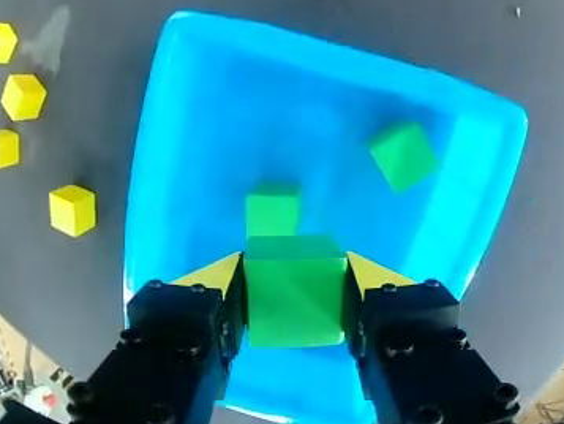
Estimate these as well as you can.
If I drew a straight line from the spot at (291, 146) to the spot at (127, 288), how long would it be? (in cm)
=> Around 13.2 cm, point to point.
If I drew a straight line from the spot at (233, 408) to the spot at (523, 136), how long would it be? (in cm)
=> Around 22.7 cm, point to point.
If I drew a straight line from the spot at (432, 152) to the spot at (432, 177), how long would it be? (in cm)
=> Around 3.5 cm, point to point.
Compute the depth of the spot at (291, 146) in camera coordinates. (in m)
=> About 0.200 m.
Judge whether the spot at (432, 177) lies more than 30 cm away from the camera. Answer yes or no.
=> No.
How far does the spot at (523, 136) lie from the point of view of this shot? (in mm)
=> Somewhere near 113 mm.
